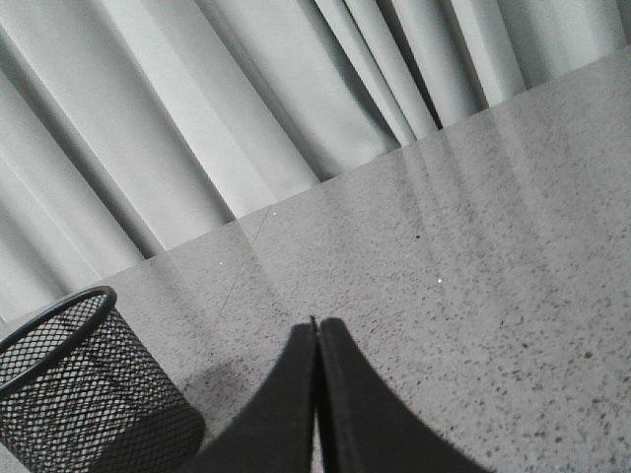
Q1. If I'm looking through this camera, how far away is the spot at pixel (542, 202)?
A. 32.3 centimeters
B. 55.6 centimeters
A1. A. 32.3 centimeters

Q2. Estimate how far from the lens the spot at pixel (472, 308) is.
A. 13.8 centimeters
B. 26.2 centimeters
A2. B. 26.2 centimeters

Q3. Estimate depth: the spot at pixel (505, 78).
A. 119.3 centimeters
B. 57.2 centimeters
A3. B. 57.2 centimeters

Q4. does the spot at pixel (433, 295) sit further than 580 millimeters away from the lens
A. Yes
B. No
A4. B. No

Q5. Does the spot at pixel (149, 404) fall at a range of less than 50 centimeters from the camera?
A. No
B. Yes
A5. B. Yes

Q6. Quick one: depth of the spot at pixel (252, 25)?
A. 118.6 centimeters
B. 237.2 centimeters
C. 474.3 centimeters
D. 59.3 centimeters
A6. D. 59.3 centimeters

